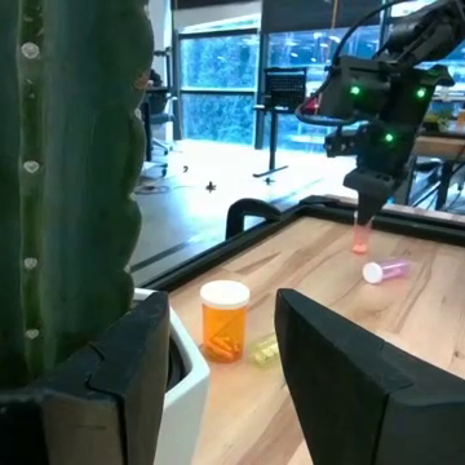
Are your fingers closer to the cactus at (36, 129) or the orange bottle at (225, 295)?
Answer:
The cactus.
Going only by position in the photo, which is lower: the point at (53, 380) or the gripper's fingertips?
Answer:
The point at (53, 380).
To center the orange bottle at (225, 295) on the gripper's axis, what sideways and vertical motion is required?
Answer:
Right: 2.8 cm and down: 12.5 cm.
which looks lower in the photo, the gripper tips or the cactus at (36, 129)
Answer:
The gripper tips.
